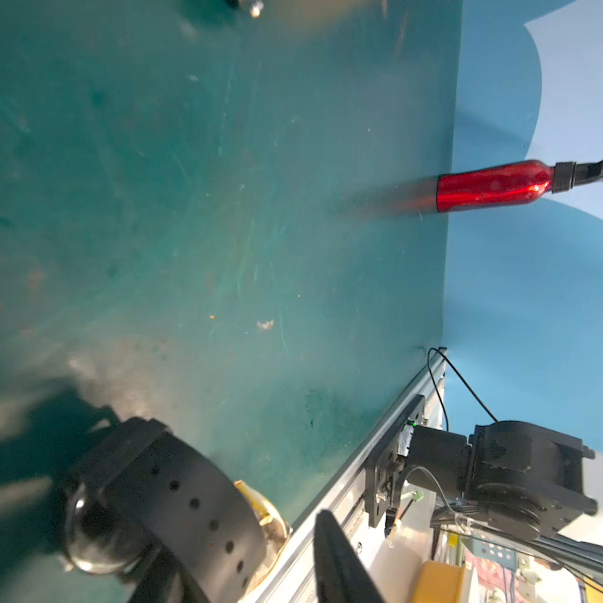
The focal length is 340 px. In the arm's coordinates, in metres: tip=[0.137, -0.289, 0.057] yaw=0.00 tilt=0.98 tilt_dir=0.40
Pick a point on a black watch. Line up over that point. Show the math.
Black watch: pixel (185, 500)
Spot straight below the gripper: (257, 506)
Gap right in the picture ≈ -0.019 m
Gap up in the picture ≈ 0.009 m
Picture right, in the arm's axes = (cos(yaw), sin(yaw)) = (cos(0.00), sin(0.00)) = (1.000, 0.000)
Picture up, in the arm's axes = (-sin(yaw), cos(yaw)) = (0.000, 1.000)
Move = gap right × picture right + gap up × picture up = -0.019 × (1.000, 0.000) + 0.009 × (0.000, 1.000) = (-0.019, 0.009) m
New position = tip + move = (0.137, -0.289) + (-0.019, 0.009) = (0.118, -0.280) m
Length of the move = √((-0.019)² + 0.009²) = 0.021 m
Already lined up (within 0.02 m)? 0.021 ≥ 0.02, so no
